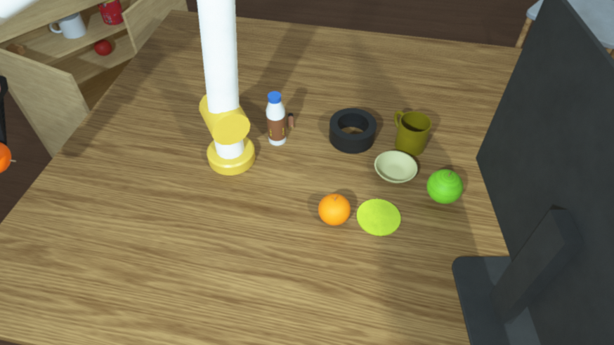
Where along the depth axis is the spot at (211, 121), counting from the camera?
90.9 cm

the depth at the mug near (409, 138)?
102.1 cm

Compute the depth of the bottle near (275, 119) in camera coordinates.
102.0 cm

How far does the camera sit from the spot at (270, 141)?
108.6 cm

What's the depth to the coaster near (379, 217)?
94.0 cm

